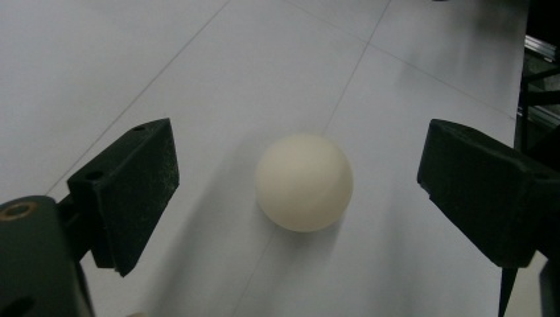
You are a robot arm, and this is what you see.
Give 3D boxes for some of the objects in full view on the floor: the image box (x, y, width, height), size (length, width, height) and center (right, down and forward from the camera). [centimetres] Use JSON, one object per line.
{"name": "white ball", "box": [255, 135, 98, 97], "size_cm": [3.6, 3.2, 3.8], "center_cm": [0.8, 1.3, 11.8]}

